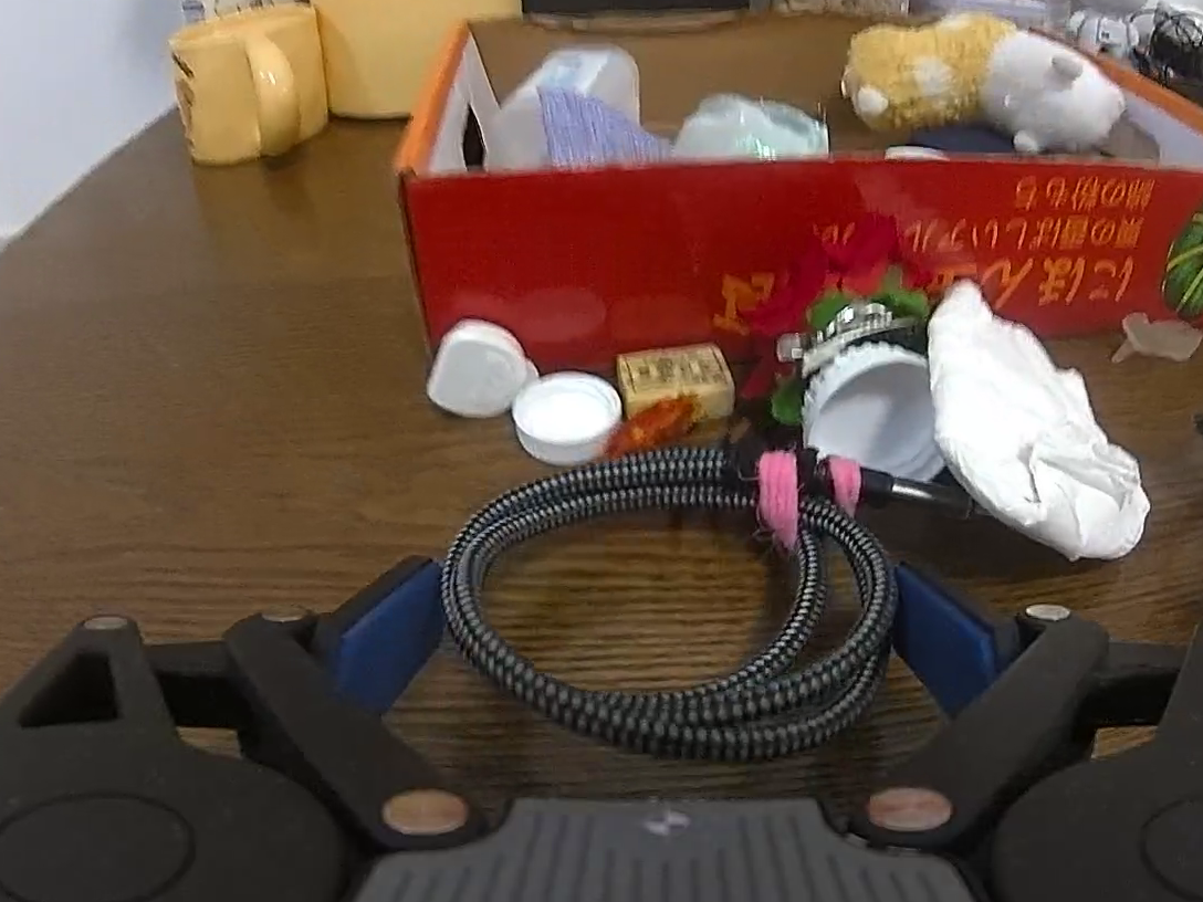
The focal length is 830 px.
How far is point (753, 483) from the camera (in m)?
0.17
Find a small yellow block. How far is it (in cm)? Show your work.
Location: (677, 377)
Edge pixels: (621, 394), (732, 380)
Apparent size = √((732 - 621)² + (394 - 380)²) = 112 px
True size ≈ 3.2 cm
Distance from the camera = focal length × true size / apparent size = 830 × 3.2 / 112 = 23.7 cm
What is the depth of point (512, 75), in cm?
40.5
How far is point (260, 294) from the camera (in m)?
0.30
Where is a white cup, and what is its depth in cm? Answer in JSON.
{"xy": [870, 394], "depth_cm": 19.9}
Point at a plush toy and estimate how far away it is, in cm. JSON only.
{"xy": [986, 84], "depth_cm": 35.7}
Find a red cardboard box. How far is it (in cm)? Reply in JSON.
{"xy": [603, 248], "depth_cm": 22.5}
